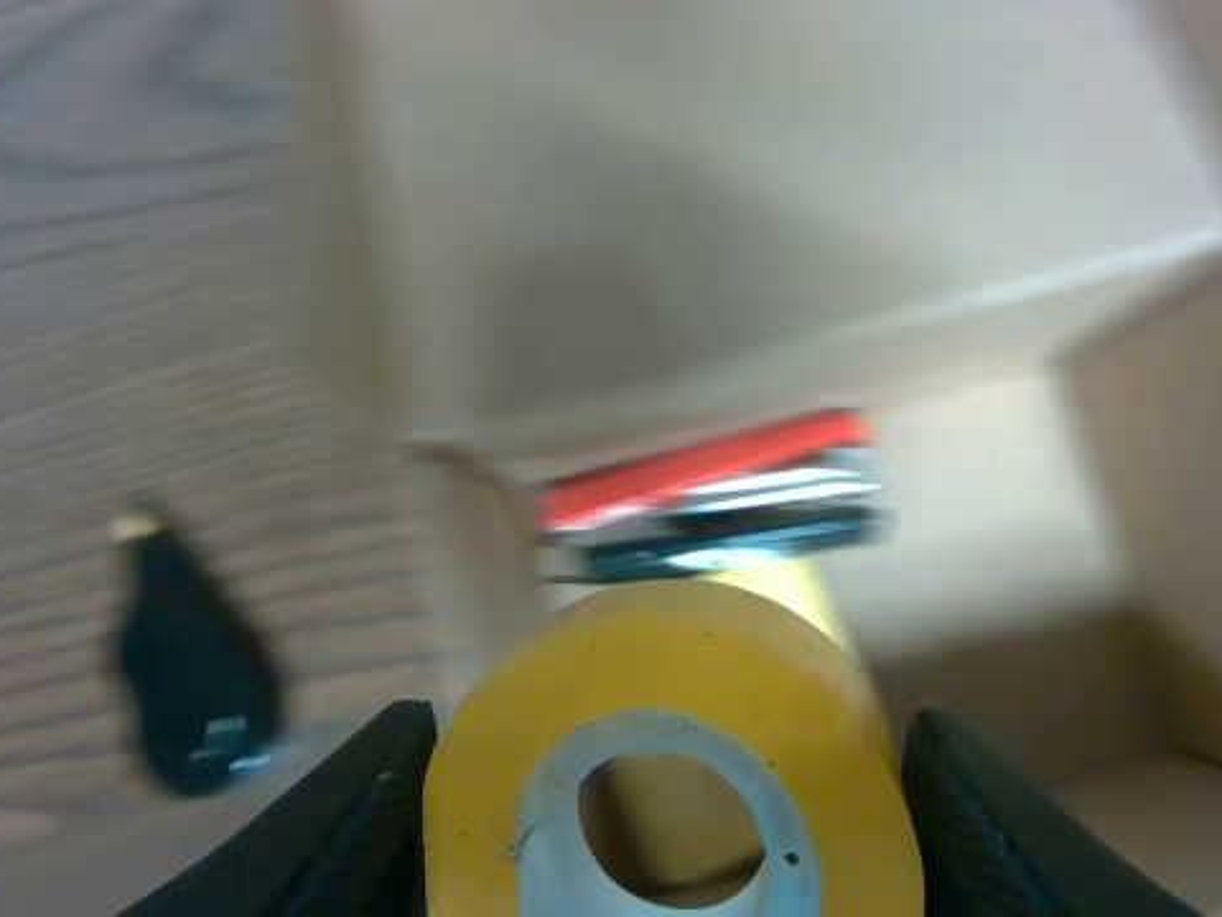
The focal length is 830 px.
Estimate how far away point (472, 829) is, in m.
0.079
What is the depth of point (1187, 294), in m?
0.202
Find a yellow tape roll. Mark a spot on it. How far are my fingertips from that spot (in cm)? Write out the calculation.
Where the fingertips would meet: at (655, 752), depth ≈ 9.5 cm
Yellow tape roll: at (683, 671), depth ≈ 7.8 cm
Forward = object depth - fingertip depth = 7.8 - 9.5 = -1.7 cm
Right of the fingertips ≈ 0.3 cm
Down from the fingertips ≈ -1.4 cm
Distance = sqrt(forward^2 + right^2 + down^2) = sqrt((-1.7)^2 + 0.3^2 + (-1.4)^2) = 2.2 cm
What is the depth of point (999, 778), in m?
0.074
